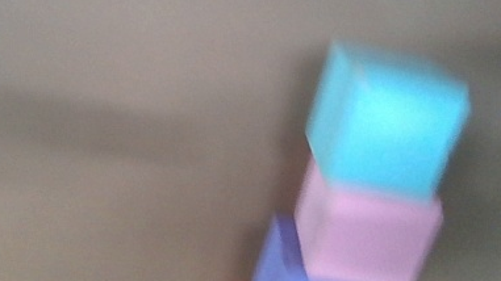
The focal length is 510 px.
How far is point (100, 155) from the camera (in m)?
0.335
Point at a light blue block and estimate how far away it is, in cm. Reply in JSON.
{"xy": [389, 113], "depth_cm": 25.5}
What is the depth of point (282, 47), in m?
0.303
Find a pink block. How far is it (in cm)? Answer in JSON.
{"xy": [367, 240], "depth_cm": 28.0}
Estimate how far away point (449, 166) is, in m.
0.325
